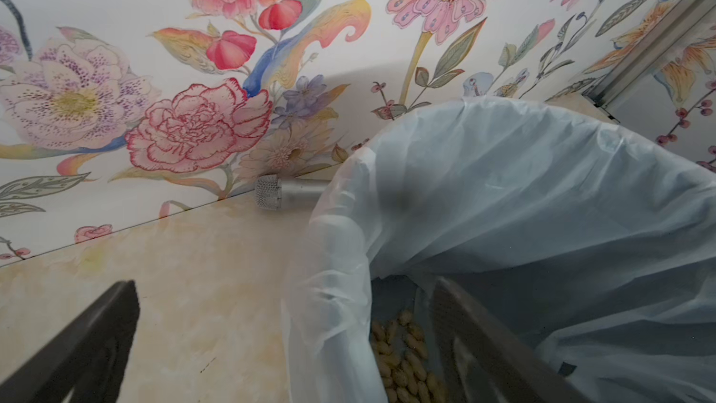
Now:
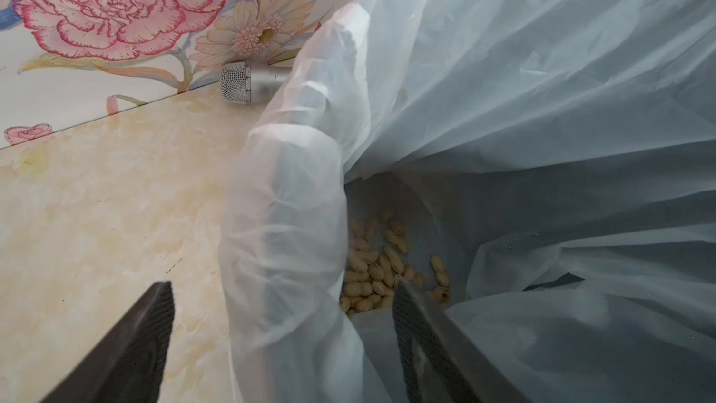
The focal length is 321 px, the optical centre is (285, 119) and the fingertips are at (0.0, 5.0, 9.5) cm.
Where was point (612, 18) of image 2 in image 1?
[534, 152]
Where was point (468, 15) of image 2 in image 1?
[441, 149]
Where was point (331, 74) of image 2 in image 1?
[356, 187]
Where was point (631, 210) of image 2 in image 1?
[597, 301]
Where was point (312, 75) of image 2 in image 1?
[345, 187]
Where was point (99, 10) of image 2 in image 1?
[179, 137]
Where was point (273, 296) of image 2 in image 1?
[332, 311]
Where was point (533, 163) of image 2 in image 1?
[517, 261]
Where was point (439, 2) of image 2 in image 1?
[418, 143]
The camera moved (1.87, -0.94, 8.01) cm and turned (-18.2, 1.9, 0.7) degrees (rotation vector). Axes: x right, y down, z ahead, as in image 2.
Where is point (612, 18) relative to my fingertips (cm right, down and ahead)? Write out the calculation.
Same point in image 1: (534, 152)
Lens distortion: small
With the camera's turn undone = (534, 152) rotated by (18.2, -1.9, -0.7) degrees = (522, 46)
Parallax in x = 522 - 612 = -90 px
Pixels from centre = 522 - 285 = 237 px
Depth = (focal length × move right - pixels from centre × move ahead) / parallax = (321 × 1.87 - 237 × 8.01) / (-90) = (600.27 - 1898.37) / (-90) = -1298.1 / (-90) = 14.4 cm
Right of the camera ≈ 14.7 cm
Down from the camera ≈ -4.2 cm
From the fingertips = (right, down, depth) - fingertips = (14.7, -4.2, 14.4) - (0.0, 5.0, 9.5) = (14.7, -9.2, 4.9) cm
Would closing now pinch that exact spot? no
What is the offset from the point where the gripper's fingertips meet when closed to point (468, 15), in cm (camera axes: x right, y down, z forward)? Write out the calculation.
Same point in image 1: (441, 149)
Lens distortion: small
With the camera's turn undone = (441, 149) rotated by (18.2, -1.9, -0.7) degrees = (431, 44)
Parallax in x = 431 - 468 = -37 px
Pixels from centre = 431 - 285 = 146 px
Depth = (focal length × move right - pixels from centre × move ahead) / parallax = (321 × 1.87 - 146 × 8.01) / (-37) = (600.27 - 1169.46) / (-37) = -569.19 / (-37) = 15.4 cm
Right of the camera ≈ 8.8 cm
Down from the camera ≈ -4.7 cm
From the fingertips = (right, down, depth) - fingertips = (8.8, -4.7, 15.4) - (0.0, 5.0, 9.5) = (8.8, -9.7, 5.9) cm
Would closing now pinch that exact spot? no
